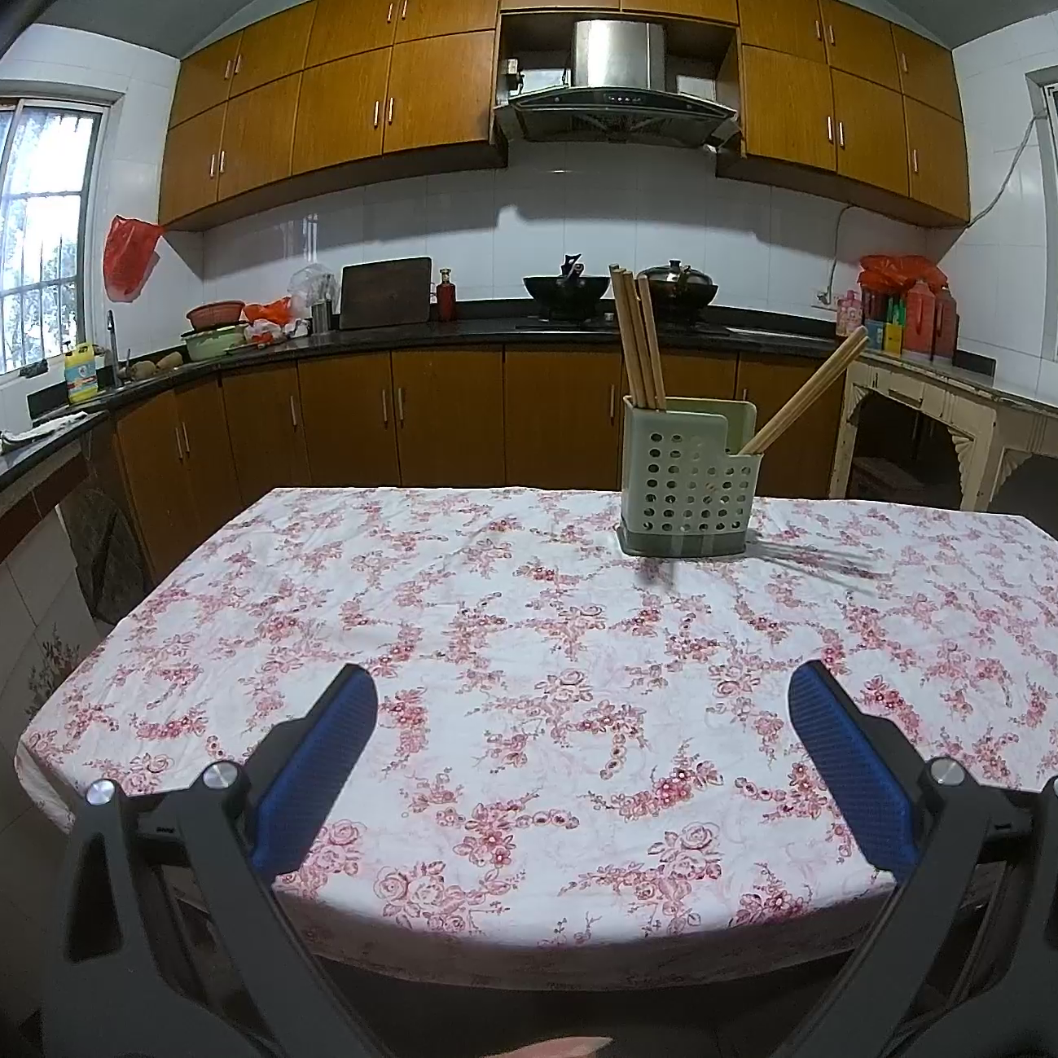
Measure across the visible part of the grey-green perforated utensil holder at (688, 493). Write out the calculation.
Actual span ≈ 12.9 cm
Edges: (622, 475), (756, 481)
Span in the image = √((756 - 622)² + (481 - 475)²) = 134 px
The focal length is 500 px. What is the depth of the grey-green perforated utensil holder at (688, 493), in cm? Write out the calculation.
Depth = focal length × actual span / span in the image = 500 × 12.9 / 134 = 48.1 cm
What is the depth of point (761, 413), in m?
1.59
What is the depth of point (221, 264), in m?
1.75
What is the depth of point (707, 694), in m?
0.31
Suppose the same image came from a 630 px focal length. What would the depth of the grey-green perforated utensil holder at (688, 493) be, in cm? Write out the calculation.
Depth = focal length × actual span / span in the image = 630 × 12.9 / 134 = 60.6 cm
